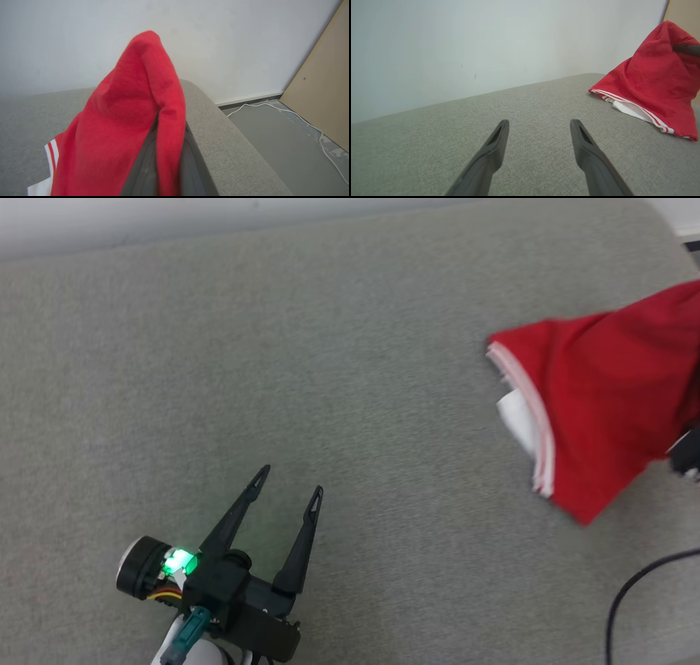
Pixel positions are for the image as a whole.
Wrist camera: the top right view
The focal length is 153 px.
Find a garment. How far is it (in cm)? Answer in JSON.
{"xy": [654, 78], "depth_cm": 30.2}
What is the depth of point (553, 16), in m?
0.540
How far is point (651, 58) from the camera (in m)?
0.306
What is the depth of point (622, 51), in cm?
86.0
